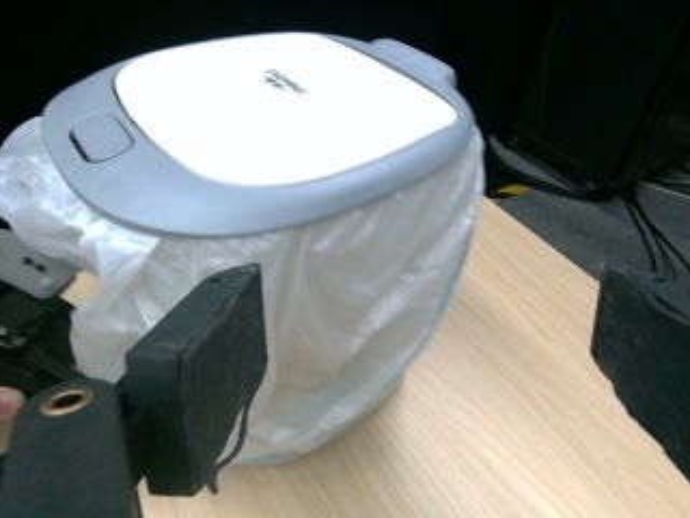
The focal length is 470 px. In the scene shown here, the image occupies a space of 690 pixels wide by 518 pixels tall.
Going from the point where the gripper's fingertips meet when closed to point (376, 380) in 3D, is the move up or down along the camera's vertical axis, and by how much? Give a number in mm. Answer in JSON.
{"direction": "down", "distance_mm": 70}

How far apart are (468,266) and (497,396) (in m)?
0.16

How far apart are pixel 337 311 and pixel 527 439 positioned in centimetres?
24.2

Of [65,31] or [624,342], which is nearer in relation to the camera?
[624,342]

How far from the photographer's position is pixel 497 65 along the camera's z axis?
147.0cm

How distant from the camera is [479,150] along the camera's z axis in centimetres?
25.1

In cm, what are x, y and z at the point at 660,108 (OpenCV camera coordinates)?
(98.3, -46.7, 136.7)

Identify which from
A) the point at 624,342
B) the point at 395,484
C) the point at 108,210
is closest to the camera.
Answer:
the point at 624,342

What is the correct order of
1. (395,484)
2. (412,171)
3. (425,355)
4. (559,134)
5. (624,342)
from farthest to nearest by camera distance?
(559,134) > (425,355) > (395,484) > (412,171) > (624,342)

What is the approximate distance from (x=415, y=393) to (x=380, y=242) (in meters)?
0.23

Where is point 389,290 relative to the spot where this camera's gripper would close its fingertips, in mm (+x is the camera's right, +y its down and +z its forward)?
(5, 10, 137)

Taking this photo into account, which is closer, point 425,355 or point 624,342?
point 624,342

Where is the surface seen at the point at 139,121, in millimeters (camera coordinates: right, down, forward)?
(-95, -64, 227)

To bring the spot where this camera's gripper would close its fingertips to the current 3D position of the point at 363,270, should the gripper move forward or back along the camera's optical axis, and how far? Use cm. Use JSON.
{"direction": "forward", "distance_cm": 11.4}

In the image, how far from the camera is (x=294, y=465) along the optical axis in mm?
359

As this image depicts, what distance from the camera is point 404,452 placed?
1.200 feet

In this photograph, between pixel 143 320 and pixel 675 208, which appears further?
pixel 675 208

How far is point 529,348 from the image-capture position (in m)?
0.44

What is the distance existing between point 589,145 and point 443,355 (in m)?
1.47

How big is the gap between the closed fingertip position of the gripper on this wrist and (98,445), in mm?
74

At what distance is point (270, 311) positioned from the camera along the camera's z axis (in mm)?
212

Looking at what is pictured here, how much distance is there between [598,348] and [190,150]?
7.11 inches

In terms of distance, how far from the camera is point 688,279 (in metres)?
1.40

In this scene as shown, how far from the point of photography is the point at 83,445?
56 mm

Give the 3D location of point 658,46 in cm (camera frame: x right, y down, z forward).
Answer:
(90.0, -61.1, 126.0)

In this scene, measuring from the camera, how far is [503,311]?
1.550 feet

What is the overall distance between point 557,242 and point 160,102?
1.51 metres
